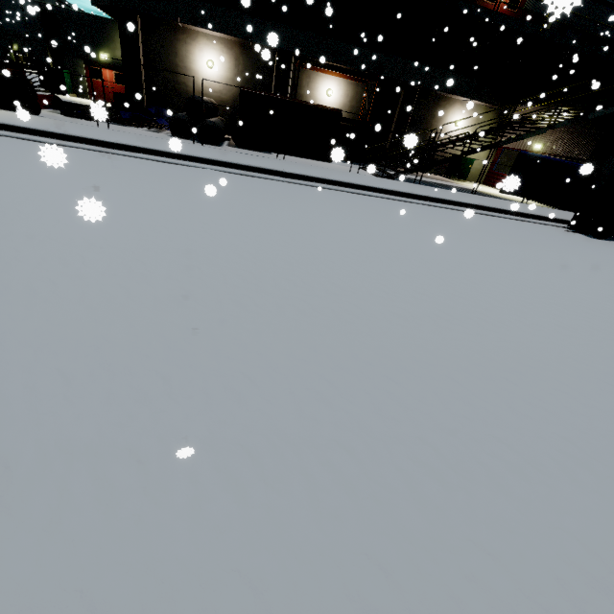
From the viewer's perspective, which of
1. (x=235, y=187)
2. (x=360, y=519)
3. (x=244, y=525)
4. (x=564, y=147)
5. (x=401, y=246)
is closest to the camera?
(x=244, y=525)

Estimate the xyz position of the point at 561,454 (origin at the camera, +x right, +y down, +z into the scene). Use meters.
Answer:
(1.97, 1.14, 2.37)

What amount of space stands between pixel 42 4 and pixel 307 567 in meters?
33.3

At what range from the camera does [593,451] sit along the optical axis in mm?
2465

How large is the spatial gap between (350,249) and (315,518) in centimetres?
448

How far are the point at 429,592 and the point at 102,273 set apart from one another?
3809mm

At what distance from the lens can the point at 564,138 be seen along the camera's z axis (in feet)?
57.2

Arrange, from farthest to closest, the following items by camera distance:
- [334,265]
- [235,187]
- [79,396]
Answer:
[235,187] > [334,265] > [79,396]

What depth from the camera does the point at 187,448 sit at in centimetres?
177

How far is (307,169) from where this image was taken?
11523 mm

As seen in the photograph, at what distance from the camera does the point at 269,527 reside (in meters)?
1.61

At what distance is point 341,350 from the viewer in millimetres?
2977

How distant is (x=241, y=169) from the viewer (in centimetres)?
986

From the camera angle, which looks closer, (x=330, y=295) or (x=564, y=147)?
(x=330, y=295)

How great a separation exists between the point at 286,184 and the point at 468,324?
7495 millimetres

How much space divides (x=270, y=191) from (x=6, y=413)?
7.64 m

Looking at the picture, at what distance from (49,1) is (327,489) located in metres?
119

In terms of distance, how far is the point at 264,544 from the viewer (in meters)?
1.54

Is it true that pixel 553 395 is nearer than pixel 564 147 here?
Yes

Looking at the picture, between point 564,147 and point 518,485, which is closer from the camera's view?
point 518,485

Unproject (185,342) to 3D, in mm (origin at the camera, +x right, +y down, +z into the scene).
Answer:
(-1059, 306, 2680)

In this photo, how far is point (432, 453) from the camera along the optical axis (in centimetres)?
218

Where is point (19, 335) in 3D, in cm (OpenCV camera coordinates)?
(-224, 22, 240)
